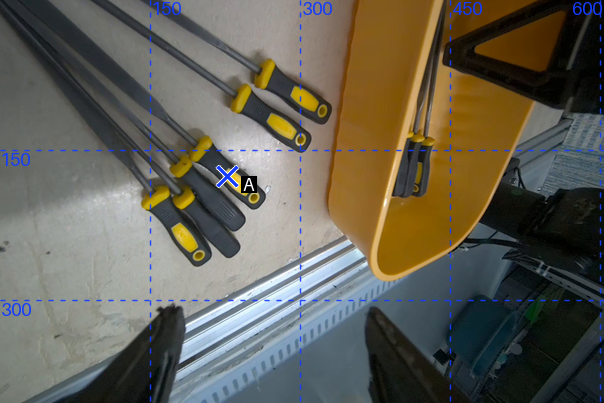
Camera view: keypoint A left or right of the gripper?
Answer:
left
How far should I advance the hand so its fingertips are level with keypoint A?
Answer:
0.074 m
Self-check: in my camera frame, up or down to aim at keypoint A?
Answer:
up
